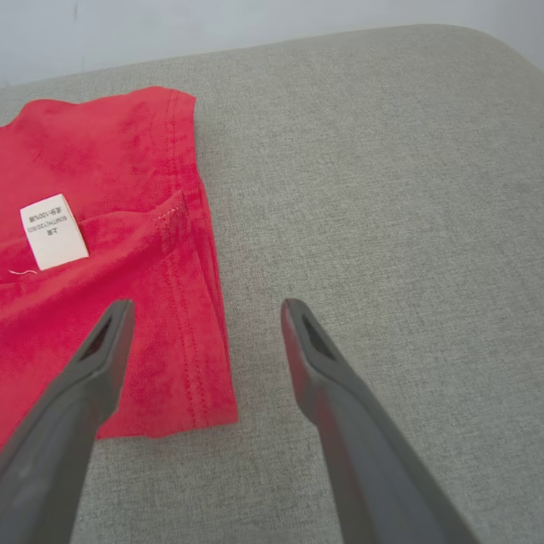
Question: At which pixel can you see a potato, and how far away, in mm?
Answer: No potato in view

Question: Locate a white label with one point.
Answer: (51, 230)

